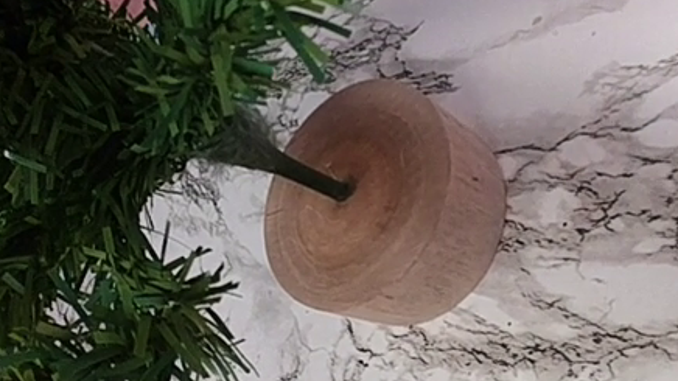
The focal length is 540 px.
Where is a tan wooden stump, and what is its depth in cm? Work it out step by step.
Pixel: (394, 254)
Endpoints: (342, 313), (433, 103)
Size in pixels = √((433 − 342)² + (313 − 103)²) = 229 px
Physical size ≈ 9.4 cm
Distance = focal length × physical size ÷ size in pixels = 540 × 9.4 ÷ 229 = 22.2 cm
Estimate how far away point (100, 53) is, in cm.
13.5
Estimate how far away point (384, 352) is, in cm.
25.4
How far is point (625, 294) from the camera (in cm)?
18.3
